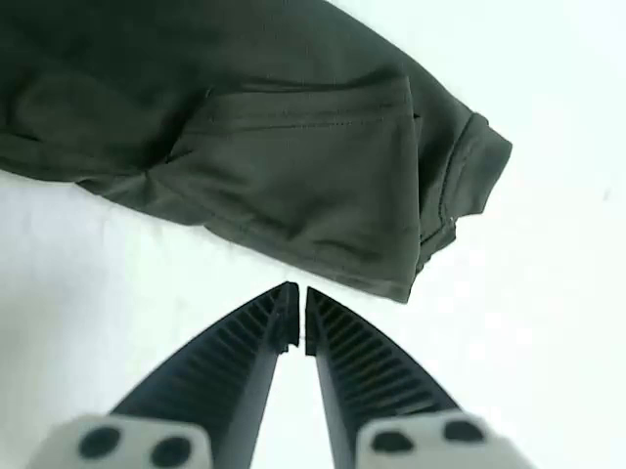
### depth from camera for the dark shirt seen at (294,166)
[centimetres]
21.7 cm

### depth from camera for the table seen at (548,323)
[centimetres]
26.1 cm

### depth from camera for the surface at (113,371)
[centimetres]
23.2 cm

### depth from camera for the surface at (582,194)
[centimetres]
25.3 cm

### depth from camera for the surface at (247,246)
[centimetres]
23.0 cm

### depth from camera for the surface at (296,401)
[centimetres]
24.7 cm

